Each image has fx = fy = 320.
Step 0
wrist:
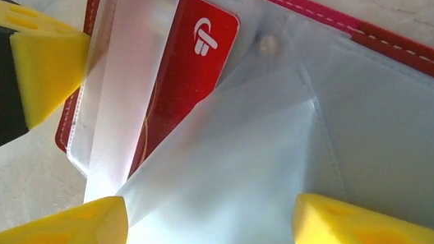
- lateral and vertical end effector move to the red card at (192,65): 0.6 cm left and 3.2 cm up.
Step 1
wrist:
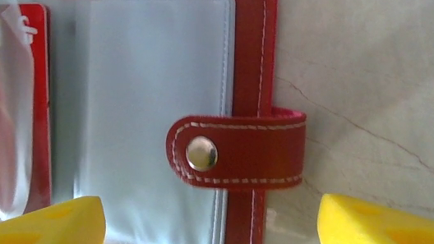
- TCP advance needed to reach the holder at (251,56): 3.1 cm.
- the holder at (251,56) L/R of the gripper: Right.
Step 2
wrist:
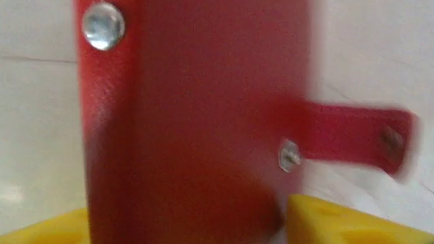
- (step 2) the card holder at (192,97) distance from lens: 6.3 cm.
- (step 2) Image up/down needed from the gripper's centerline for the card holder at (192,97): Up.
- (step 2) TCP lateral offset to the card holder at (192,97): 0.4 cm left.
